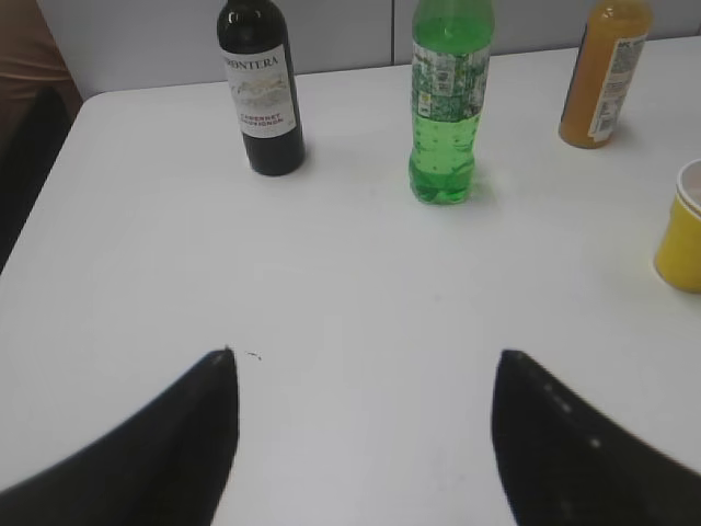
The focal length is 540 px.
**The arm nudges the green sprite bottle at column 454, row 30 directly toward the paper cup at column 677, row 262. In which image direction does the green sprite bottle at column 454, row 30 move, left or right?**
right

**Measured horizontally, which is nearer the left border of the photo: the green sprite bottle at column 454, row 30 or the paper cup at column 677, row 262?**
the green sprite bottle

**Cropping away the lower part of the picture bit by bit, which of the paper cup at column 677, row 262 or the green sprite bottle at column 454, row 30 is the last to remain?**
the green sprite bottle

